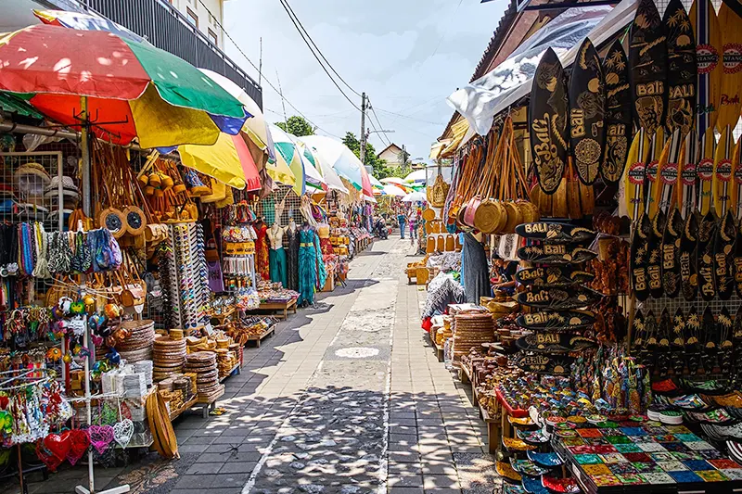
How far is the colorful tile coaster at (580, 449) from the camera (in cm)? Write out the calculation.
Edge pixels: (568, 450), (592, 448)
Physical span ≈ 11.8 cm
Apparent span = √((592 − 568)² + (450 − 448)²) = 24 px
Focal length ≈ 590 px
Distance = focal length × physical span / apparent span = 590 × 11.8 / 24 = 290.1 cm
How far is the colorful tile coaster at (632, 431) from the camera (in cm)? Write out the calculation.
Edge pixels: (622, 431), (645, 431)
Physical span ≈ 12.0 cm
Apparent span = 645 − 622 = 23 px
Distance = focal length × physical span / apparent span = 590 × 12.0 / 23 = 307.8 cm
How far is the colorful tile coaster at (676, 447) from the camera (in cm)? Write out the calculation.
Edge pixels: (661, 444), (690, 450)
Physical span ≈ 14.5 cm
Apparent span = √((690 − 661)² + (450 − 444)²) = 30 px
Distance = focal length × physical span / apparent span = 590 × 14.5 / 30 = 285.2 cm
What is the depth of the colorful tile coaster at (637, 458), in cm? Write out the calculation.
Edge pixels: (622, 454), (651, 460)
Physical span ≈ 13.8 cm
Apparent span = √((651 − 622)² + (460 − 454)²) = 30 px
Distance = focal length × physical span / apparent span = 590 × 13.8 / 30 = 271.4 cm
